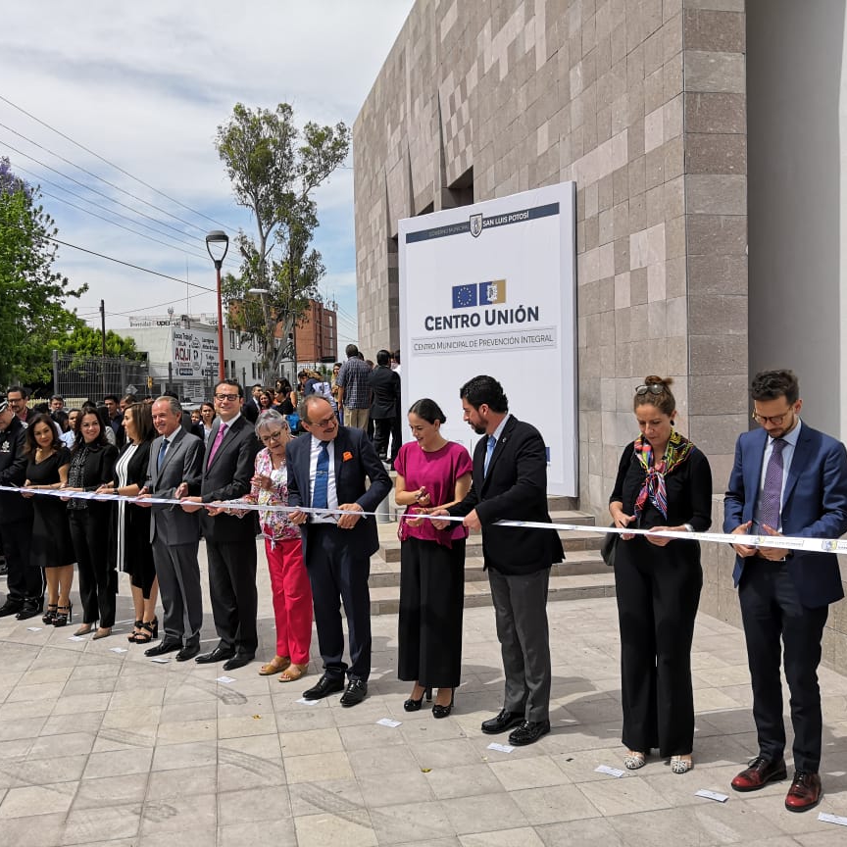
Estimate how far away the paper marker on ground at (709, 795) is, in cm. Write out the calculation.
Edges: (696, 791), (728, 799)
True size: about 15.1 cm
Size in the image = sqrt((728 - 696)^2 + (799 - 791)^2) = 33 px
Focal length: about 830 px
Distance = focal length * true size / size in the image = 830 * 15.1 / 33 = 379.8 cm
